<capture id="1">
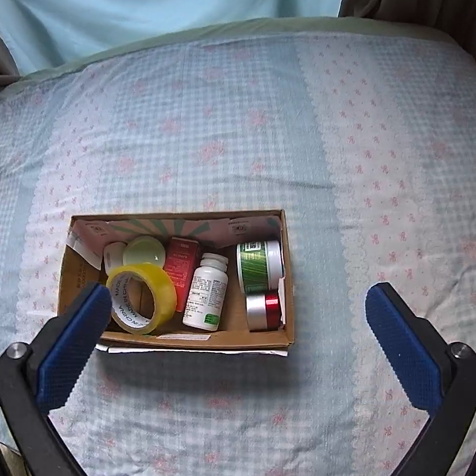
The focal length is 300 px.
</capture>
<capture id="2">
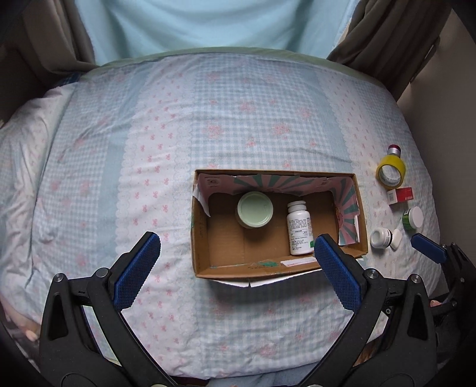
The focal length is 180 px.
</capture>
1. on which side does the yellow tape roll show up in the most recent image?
Right.
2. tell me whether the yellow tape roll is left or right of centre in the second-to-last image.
Left.
